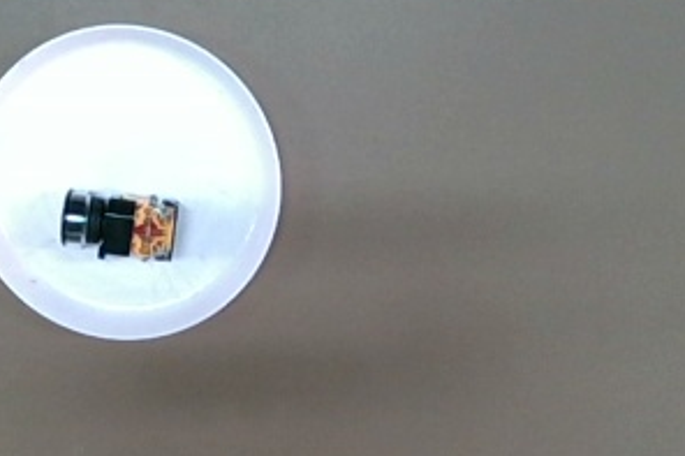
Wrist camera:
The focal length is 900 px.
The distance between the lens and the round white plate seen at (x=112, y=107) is 53.0 centimetres.
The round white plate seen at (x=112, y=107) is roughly 18.5 centimetres across.
